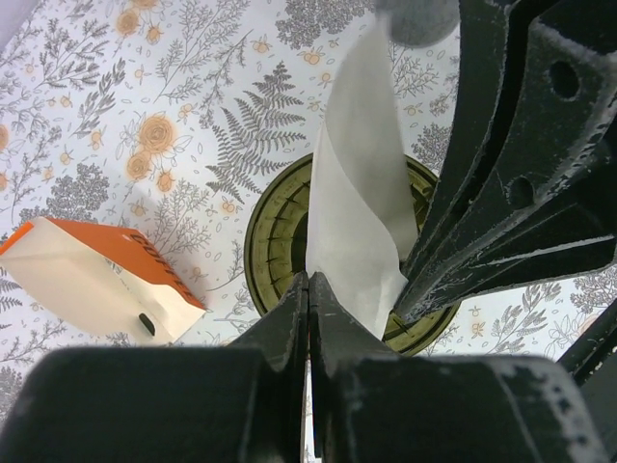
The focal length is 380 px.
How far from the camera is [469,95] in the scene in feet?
0.35

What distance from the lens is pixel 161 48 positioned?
0.43 m

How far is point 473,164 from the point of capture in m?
0.11

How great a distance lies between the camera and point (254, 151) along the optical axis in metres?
0.41

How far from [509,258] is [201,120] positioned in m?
0.37

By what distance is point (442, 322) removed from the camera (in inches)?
6.66

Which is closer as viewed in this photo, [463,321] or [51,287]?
[51,287]

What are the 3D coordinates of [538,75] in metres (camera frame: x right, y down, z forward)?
(0.048, -0.034, 0.081)

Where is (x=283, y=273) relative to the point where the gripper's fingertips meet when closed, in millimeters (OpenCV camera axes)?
(-14, 2, 52)

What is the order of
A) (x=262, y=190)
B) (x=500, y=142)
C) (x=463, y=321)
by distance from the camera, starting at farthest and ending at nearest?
(x=262, y=190)
(x=463, y=321)
(x=500, y=142)

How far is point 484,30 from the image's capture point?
9.1 centimetres

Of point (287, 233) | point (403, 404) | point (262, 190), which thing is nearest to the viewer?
point (403, 404)

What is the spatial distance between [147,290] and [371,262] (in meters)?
0.34

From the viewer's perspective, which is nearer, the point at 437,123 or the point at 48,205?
the point at 437,123

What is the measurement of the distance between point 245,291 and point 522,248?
12.42 inches

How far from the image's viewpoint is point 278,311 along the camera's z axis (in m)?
0.10

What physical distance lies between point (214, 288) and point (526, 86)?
1.218 ft

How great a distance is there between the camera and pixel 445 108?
0.38 meters

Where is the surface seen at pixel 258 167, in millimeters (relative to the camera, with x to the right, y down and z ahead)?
(-59, -70, 406)

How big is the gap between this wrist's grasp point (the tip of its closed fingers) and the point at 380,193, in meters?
0.06

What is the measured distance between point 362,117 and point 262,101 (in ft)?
0.88

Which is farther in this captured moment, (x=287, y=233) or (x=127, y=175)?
(x=127, y=175)

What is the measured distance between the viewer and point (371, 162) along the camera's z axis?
7.04 inches

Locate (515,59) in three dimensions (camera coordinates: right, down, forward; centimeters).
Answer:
(4.7, -4.1, 8.8)

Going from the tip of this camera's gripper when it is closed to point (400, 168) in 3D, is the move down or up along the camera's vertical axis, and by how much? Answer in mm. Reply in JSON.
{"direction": "up", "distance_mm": 50}

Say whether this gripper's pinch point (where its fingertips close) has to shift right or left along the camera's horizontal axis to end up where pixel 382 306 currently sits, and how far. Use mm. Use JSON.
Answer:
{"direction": "right", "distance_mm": 30}

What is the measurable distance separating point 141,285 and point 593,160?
423 mm
